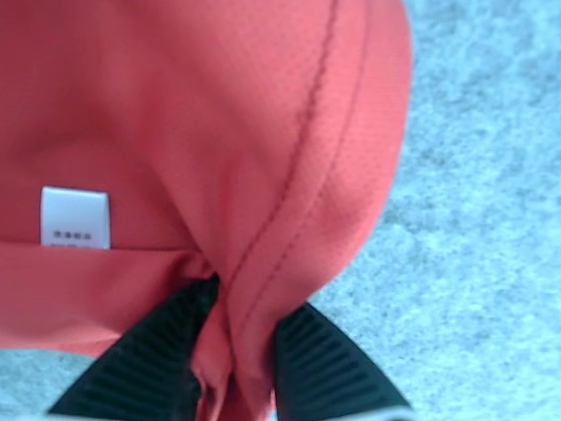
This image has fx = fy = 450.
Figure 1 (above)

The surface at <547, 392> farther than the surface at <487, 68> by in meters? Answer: That's about 0.038 metres.
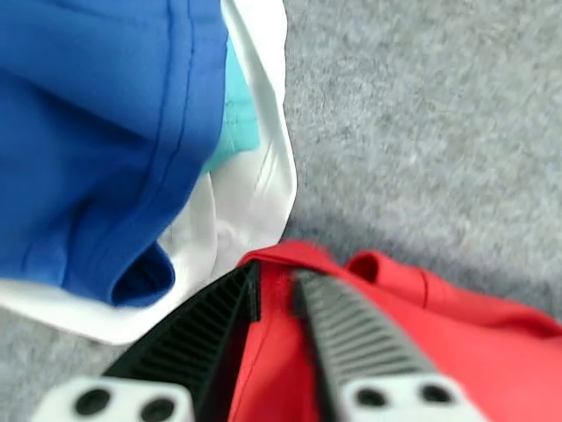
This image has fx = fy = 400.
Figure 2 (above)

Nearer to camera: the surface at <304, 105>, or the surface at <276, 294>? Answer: Should be the surface at <276, 294>.
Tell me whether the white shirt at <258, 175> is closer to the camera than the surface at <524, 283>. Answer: Yes
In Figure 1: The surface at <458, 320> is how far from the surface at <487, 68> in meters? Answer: That's roughly 0.070 metres.
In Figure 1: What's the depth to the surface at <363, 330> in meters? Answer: It's 0.132 metres away.
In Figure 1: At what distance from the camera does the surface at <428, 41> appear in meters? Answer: I'd say 0.099 metres.
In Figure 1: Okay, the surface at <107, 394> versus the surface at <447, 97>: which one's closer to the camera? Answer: The surface at <107, 394> is closest.
